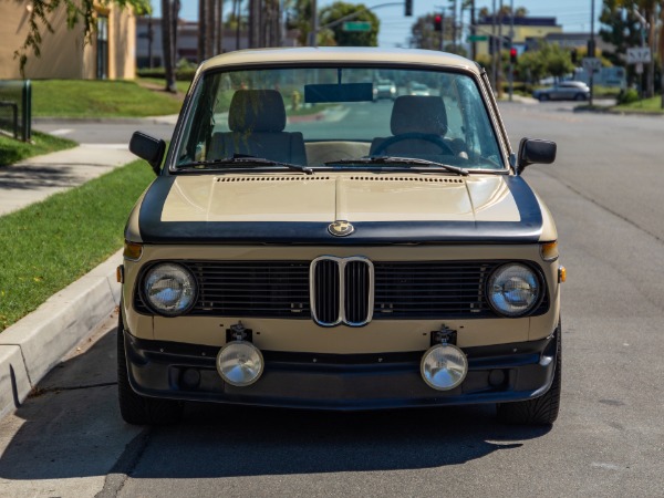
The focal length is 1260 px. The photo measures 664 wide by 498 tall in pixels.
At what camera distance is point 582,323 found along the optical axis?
333 inches

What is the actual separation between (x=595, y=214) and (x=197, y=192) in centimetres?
959

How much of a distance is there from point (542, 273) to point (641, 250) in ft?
22.2

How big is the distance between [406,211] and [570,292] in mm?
4394

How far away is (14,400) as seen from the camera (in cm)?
639

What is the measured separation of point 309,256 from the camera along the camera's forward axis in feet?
17.5

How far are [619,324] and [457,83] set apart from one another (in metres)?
2.42

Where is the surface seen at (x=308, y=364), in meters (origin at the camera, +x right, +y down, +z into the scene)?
(-0.10, 0.49, 5.35)

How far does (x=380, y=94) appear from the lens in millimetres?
7570

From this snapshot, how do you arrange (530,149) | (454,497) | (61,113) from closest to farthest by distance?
(454,497) → (530,149) → (61,113)

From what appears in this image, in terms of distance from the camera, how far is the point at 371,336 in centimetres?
534

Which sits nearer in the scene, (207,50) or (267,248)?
(267,248)

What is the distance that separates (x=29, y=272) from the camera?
8711mm

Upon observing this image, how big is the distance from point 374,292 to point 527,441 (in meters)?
1.04

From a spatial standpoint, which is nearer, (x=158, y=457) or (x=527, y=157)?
(x=158, y=457)

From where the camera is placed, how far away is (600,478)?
515cm

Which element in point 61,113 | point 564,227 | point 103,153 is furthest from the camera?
point 61,113

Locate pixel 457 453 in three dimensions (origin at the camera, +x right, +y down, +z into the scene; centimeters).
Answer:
(55, 89, 548)

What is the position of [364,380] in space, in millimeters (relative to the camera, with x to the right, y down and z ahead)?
(138, 556, 5328)

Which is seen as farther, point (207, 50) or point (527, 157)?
point (207, 50)

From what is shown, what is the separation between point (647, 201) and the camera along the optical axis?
52.6 ft

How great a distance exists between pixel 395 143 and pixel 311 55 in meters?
0.73

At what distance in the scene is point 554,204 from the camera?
15.9 m
